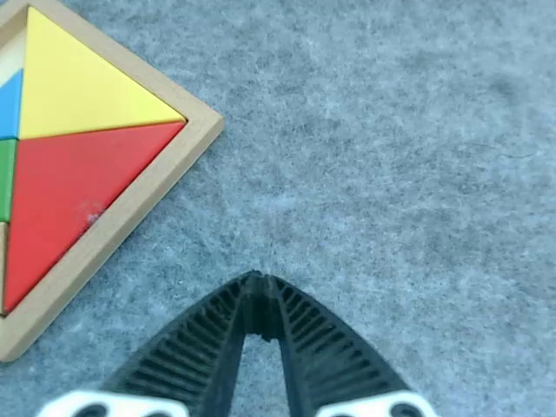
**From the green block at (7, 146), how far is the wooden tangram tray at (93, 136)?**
3.5 centimeters

